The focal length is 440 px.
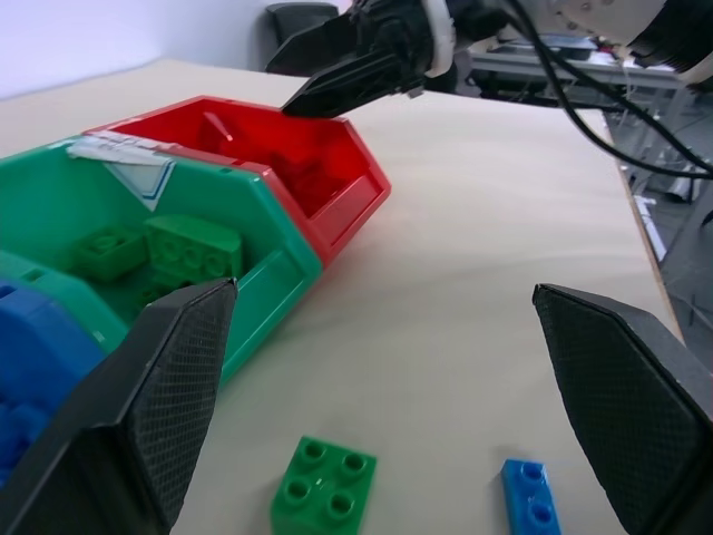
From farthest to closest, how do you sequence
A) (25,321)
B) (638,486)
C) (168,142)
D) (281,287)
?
(168,142)
(281,287)
(25,321)
(638,486)

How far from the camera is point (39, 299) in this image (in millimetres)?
141

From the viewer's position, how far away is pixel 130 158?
0.247m

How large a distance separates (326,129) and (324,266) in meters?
0.114

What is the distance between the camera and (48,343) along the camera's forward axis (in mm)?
137

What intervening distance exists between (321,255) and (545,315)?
16.4 cm

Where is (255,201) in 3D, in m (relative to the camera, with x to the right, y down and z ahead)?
(-0.051, -0.035, 0.226)

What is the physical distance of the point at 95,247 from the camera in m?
0.258

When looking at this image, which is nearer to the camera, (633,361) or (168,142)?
(633,361)

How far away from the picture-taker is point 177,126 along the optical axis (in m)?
0.318

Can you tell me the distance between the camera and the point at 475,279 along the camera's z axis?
0.951 ft

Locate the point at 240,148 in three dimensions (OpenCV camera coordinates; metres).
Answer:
(-0.089, -0.093, 0.337)

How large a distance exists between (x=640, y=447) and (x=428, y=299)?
8.05 inches

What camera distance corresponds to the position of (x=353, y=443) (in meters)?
0.186

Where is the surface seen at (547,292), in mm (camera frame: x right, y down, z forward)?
(43, 5, 98)

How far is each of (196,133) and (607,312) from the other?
12.77 inches

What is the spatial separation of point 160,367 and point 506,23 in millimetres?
292

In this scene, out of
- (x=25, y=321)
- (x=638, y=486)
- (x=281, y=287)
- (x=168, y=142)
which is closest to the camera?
(x=638, y=486)

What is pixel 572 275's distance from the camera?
30.0 cm

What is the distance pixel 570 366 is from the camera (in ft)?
0.285

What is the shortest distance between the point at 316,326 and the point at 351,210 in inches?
3.27

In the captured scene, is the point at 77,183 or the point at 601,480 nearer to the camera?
the point at 601,480
